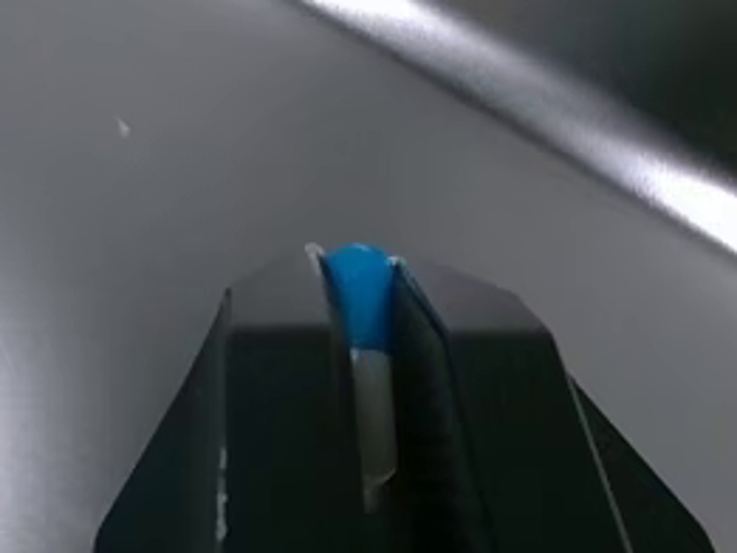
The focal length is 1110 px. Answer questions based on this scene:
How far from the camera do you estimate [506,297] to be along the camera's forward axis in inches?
3.57

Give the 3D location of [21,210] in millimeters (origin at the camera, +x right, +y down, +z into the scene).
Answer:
(-37, -7, 115)

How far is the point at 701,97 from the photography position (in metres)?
0.122

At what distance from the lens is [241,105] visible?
12.7cm

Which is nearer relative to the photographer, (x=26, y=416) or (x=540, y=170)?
(x=26, y=416)

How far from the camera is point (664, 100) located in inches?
4.88

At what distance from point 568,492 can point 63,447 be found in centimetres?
5.4

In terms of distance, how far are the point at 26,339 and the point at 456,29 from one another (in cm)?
6.1

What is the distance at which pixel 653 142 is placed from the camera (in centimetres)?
12.7

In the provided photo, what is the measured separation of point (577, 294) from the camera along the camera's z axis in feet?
0.398

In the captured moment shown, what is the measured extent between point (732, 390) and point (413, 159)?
4.2 cm

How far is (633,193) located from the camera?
0.127 meters

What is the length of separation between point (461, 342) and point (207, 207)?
48 millimetres

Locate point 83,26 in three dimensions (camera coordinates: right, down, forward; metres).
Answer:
(-0.034, -0.030, 0.128)

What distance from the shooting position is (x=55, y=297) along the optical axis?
0.364 feet

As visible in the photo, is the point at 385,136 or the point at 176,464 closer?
the point at 176,464

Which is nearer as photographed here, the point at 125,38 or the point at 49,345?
the point at 49,345
